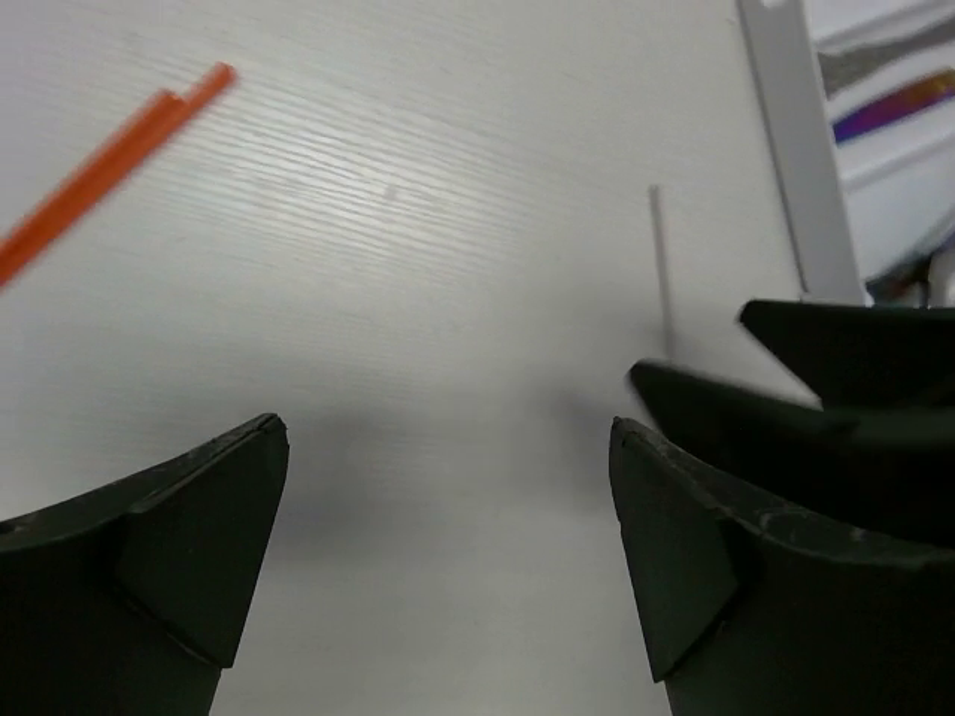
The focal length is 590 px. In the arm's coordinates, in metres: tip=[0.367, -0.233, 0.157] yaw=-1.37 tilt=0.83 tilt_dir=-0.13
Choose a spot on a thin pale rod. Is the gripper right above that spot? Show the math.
Thin pale rod: at (661, 269)
Going straight down, the gripper lands at: (361, 367)
Offset right in the picture ≈ 0.163 m
Offset up in the picture ≈ 0.048 m
Picture right, in the arm's axes = (cos(yaw), sin(yaw)) = (cos(-1.37), sin(-1.37)) = (0.199, -0.980)
Picture up, in the arm's axes = (-sin(yaw), cos(yaw)) = (0.980, 0.199)
Move = offset right × picture right + offset up × picture up = 0.163 × (0.199, -0.980) + 0.048 × (0.980, 0.199) = (0.079, -0.150) m
Goal = tip + move = (0.367, -0.233) + (0.079, -0.150) = (0.446, -0.383) m
Length of the move = √(0.079² + (-0.150)²) = 0.170 m
Lined up (within 0.02 m)? 0.170 ≥ 0.02, so no
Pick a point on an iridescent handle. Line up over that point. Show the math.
Iridescent handle: at (910, 105)
Going straight down, the gripper lands at: (361, 367)
Offset right in the picture ≈ 0.322 m
Offset up in the picture ≈ 0.146 m
Picture right, in the arm's axes = (cos(yaw), sin(yaw)) = (cos(-1.37), sin(-1.37)) = (0.199, -0.980)
Picture up, in the arm's axes = (-sin(yaw), cos(yaw)) = (0.980, 0.199)
Move = offset right × picture right + offset up × picture up = 0.322 × (0.199, -0.980) + 0.146 × (0.980, 0.199) = (0.207, -0.287) m
Goal = tip + move = (0.367, -0.233) + (0.207, -0.287) = (0.574, -0.520) m
Length of the move = √(0.207² + (-0.287)²) = 0.354 m
Already lined up (within 0.02 m)? 0.354 ≥ 0.02, so no
